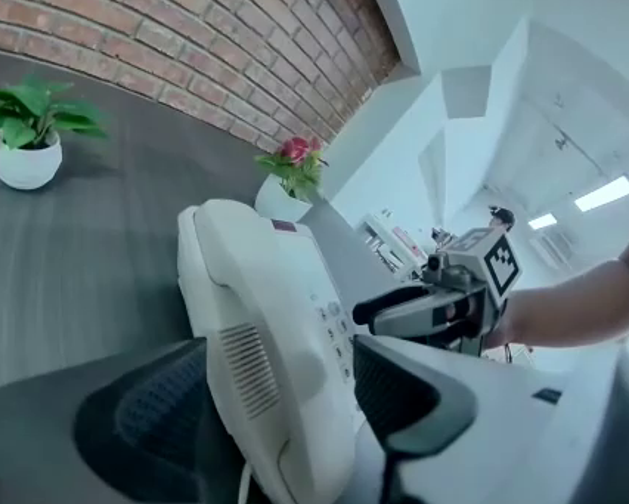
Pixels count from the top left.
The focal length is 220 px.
pixel (400, 130) depth (from camera) = 34.0 in
camera depth of pixel (322, 247) = 18.5 in
distance from camera to pixel (225, 306) = 4.6 in
range offset pixel (361, 114) behind pixel (363, 395) = 31.4 in
pixel (276, 132) depth = 28.8 in
pixel (151, 232) depth value = 7.0 in
pixel (400, 130) / pixel (363, 395) distance = 40.6 in
